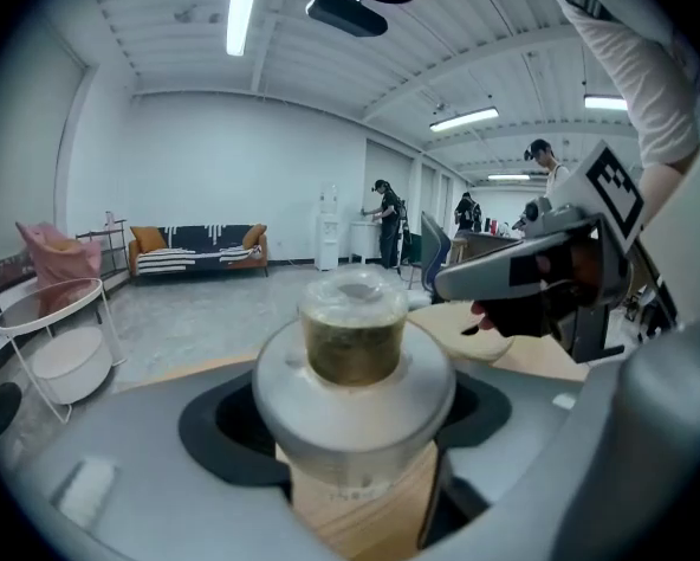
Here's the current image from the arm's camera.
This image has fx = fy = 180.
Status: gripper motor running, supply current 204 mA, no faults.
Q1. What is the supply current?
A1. 204 mA

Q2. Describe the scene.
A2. A gripper holds a clear, rounded container with a yellowish-green band near its top, above a wooden surface. Behind it is a bright white room with a sofa, a water dispenser and a round side table. Several people are standing further back, and another gripper-like device with a black-and-white marker is on the right.

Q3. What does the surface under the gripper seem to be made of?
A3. It seems to be made of light-coloured wood.

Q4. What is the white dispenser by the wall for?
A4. It is normally used for dispensing drinking water.

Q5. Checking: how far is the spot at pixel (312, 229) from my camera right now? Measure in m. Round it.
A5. 3.1

